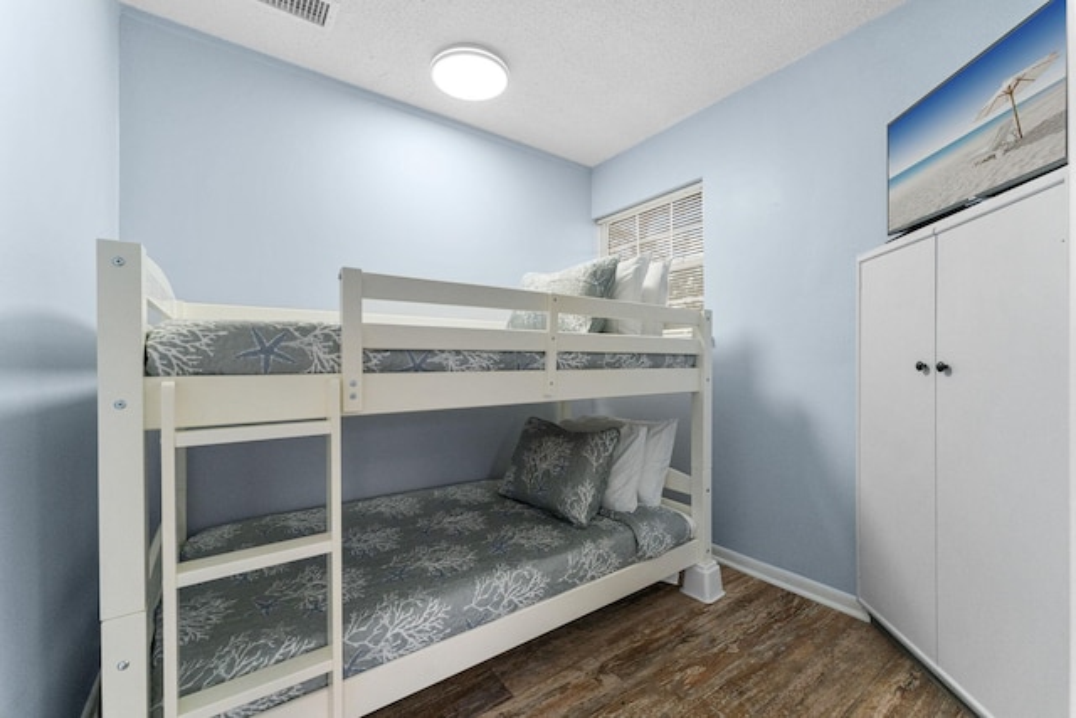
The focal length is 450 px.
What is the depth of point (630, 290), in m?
1.96
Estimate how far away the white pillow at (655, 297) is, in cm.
209.2
